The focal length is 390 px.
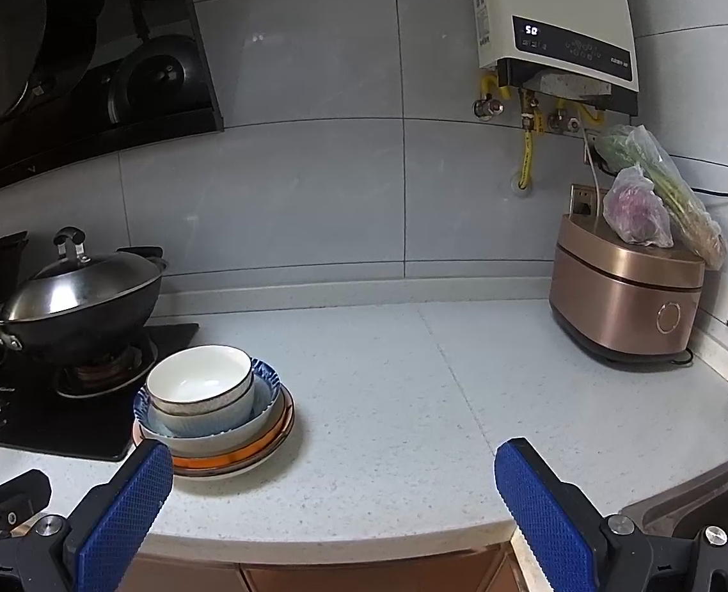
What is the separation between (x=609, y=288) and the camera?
562mm

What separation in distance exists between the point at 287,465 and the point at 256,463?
54mm

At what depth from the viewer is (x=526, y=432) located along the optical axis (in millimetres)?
457

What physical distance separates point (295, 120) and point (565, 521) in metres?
0.793

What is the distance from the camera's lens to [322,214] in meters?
0.806

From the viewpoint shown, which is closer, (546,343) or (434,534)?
(434,534)

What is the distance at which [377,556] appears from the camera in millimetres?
332

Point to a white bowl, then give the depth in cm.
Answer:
[198,379], 38.8 cm

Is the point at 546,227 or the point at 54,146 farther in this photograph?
the point at 546,227

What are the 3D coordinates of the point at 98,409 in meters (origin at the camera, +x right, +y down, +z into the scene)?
(-0.398, 0.165, 0.479)

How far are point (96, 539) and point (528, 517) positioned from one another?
0.103 m

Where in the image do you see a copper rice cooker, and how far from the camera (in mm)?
(628, 300), 539 mm

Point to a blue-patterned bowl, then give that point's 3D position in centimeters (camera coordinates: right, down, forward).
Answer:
(263,395), at (-11.0, 10.8, 41.2)

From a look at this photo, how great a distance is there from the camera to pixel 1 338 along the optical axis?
1.260 feet

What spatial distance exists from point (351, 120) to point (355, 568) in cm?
75.3

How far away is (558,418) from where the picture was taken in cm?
47.7

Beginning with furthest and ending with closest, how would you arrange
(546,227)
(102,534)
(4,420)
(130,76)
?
(546,227) → (130,76) → (4,420) → (102,534)

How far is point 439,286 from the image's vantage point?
2.855 ft

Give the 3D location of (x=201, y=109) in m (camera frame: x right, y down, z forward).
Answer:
(-0.292, -0.353, 0.631)

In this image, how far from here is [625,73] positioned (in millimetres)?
592
